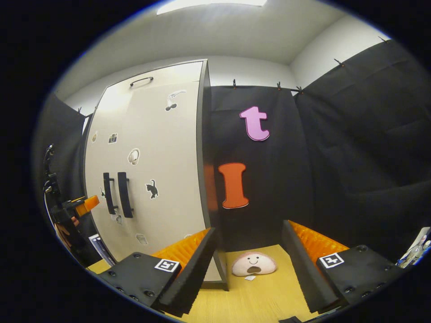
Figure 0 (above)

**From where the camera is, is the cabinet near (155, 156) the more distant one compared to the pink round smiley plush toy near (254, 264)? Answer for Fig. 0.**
no

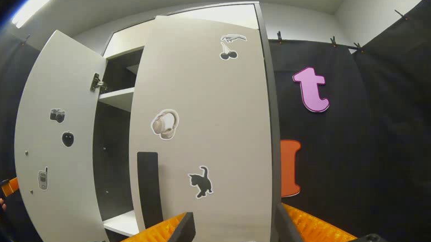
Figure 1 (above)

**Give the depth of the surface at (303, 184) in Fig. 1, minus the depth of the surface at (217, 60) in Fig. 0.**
-85.6 cm

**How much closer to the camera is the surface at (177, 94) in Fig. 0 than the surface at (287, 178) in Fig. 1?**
29.5 cm

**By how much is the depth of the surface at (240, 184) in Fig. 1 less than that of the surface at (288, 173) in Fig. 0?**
53.0 cm

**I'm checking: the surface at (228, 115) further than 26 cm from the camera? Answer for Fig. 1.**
yes

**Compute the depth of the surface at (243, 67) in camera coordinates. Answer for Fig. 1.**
approx. 38.2 cm

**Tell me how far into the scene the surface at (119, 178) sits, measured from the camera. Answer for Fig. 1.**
approx. 55.0 cm

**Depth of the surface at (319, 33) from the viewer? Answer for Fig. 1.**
approx. 139.6 cm

